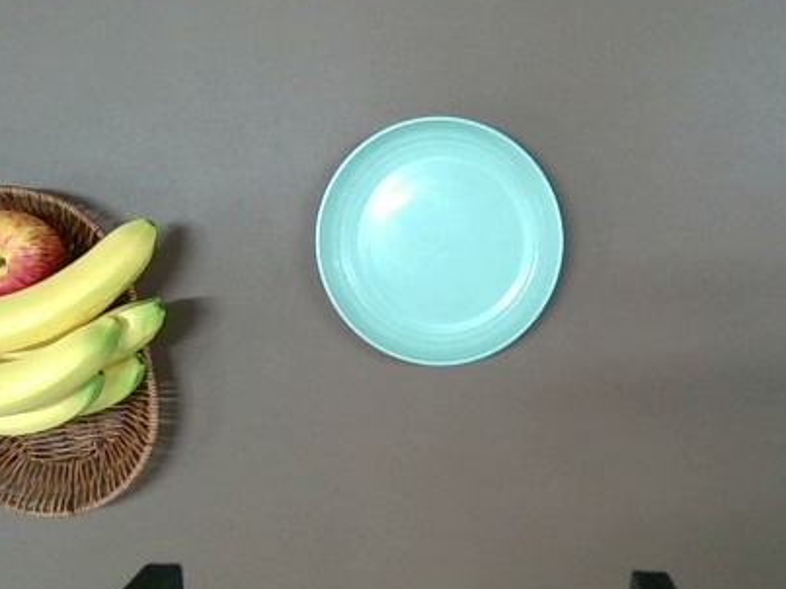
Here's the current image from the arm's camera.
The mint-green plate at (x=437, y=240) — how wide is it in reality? 19.8 cm.
